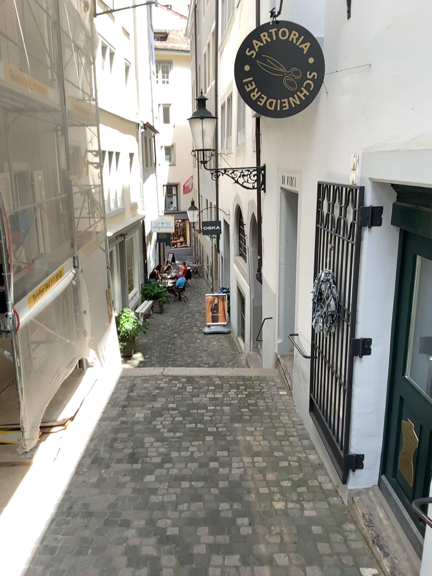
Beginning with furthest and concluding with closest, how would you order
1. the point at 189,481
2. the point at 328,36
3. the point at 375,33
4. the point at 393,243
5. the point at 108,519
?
the point at 189,481
the point at 328,36
the point at 108,519
the point at 393,243
the point at 375,33

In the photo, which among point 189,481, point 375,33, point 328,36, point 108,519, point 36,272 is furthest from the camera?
point 36,272

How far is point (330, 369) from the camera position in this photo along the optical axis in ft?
12.3

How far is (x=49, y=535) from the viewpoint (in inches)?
123

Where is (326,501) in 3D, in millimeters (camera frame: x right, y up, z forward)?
(793, -1563, 3490)

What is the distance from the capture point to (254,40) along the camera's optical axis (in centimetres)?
314

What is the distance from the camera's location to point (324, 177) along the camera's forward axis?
3928 millimetres

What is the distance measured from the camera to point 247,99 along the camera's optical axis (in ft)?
10.6

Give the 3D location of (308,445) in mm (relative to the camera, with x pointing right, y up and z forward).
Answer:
(840, -1464, 4422)

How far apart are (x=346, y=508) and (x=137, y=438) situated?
2.07m

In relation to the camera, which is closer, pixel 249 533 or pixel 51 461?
pixel 249 533

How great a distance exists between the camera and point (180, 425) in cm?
491

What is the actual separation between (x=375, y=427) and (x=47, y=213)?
3556 millimetres

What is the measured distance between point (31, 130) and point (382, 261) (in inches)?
128

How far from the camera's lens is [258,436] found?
4.65 meters

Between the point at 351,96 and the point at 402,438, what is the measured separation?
219cm

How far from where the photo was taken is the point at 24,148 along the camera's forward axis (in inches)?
163

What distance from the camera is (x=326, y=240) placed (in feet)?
12.3

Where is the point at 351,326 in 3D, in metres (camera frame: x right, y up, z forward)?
(0.88, -0.26, 3.15)

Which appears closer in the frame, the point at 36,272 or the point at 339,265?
the point at 339,265

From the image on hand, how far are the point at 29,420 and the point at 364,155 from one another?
353cm

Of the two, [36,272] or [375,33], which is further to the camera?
[36,272]

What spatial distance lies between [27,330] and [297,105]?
287 centimetres
